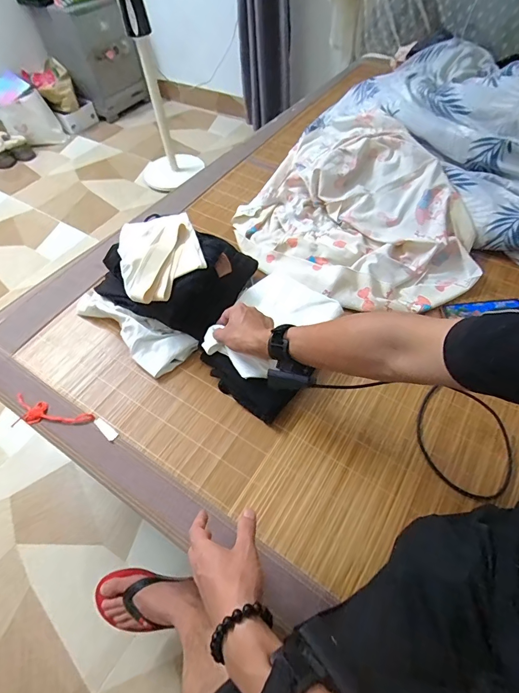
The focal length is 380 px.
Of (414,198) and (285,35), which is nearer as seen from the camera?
(414,198)

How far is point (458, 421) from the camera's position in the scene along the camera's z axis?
0.624 metres

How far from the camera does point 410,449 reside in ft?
1.999

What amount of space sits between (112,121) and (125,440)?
232.5 centimetres

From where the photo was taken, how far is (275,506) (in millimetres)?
572

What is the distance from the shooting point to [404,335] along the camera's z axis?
0.407 metres

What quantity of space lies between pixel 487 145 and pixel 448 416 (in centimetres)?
64.8

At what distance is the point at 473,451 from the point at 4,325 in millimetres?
918

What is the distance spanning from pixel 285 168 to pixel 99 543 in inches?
42.37

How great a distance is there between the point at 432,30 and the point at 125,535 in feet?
6.479

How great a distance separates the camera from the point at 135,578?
2.472ft

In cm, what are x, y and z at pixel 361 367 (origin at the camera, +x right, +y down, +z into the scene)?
(12.4, 2.6, 45.5)

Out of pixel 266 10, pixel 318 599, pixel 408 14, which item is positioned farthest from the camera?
pixel 266 10

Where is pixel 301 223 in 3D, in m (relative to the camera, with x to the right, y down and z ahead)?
(0.103, -0.300, 0.903)

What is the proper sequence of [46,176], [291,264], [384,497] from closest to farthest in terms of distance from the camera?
[384,497] < [291,264] < [46,176]

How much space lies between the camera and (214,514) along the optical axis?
564mm

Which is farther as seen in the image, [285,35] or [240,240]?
[285,35]

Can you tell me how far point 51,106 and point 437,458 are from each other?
2576 mm

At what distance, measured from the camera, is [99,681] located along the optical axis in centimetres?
78.9

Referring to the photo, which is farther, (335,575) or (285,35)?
(285,35)

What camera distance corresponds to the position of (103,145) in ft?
6.597

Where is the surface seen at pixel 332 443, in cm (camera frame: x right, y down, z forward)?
(12.0, 15.9, 62.1)

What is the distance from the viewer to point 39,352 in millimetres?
752
